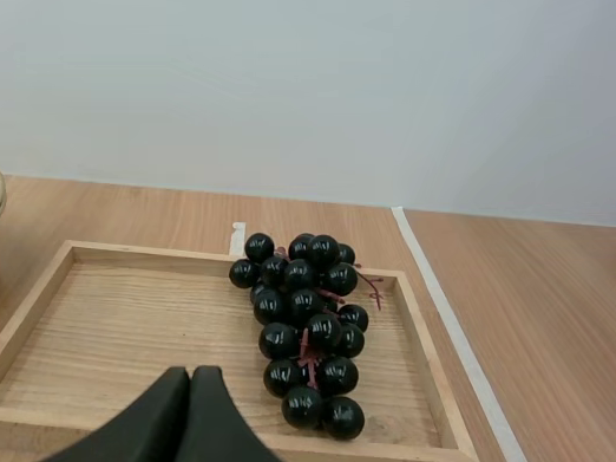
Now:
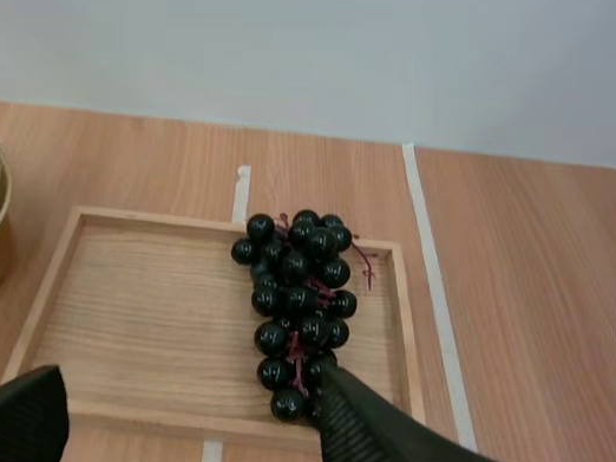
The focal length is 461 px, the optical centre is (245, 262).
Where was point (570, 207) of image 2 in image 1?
[565, 253]
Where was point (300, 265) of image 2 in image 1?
[304, 271]
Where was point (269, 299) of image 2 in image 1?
[273, 305]
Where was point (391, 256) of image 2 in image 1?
[397, 284]
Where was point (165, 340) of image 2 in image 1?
[156, 362]
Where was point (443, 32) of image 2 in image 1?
[415, 94]
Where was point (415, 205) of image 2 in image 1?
[413, 251]
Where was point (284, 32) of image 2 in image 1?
[274, 98]
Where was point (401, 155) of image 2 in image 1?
[392, 215]
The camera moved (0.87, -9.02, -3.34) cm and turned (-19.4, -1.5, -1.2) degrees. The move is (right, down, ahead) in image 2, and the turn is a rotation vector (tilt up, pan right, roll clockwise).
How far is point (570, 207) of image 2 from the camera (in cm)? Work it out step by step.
Same point in image 1: (565, 253)
Lens distortion: small
With the camera's turn undone = (565, 253) rotated by (19.4, 1.5, 1.2) degrees = (607, 95)
Shift in y = 95 - 207 = -112 px
Pixels from centre = 95 - 262 = -167 px
Depth = (focal length · move down - pixels from centre · move ahead) / shift = (461 · (-9.02) - (-167) · (-3.34)) / (-112) = (-4158.22 - 557.78) / (-112) = -4716 / (-112) = 42.1 cm
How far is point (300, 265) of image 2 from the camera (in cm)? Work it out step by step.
Same point in image 1: (304, 271)
Lens distortion: small
With the camera's turn undone = (304, 271) rotated by (19.4, 1.5, 1.2) degrees = (321, 111)
Shift in y = 111 - 265 = -154 px
Pixels from centre = 111 - 262 = -151 px
Depth = (focal length · move down - pixels from centre · move ahead) / shift = (461 · (-9.02) - (-151) · (-3.34)) / (-154) = (-4158.22 - 504.34) / (-154) = -4662.56 / (-154) = 30.3 cm
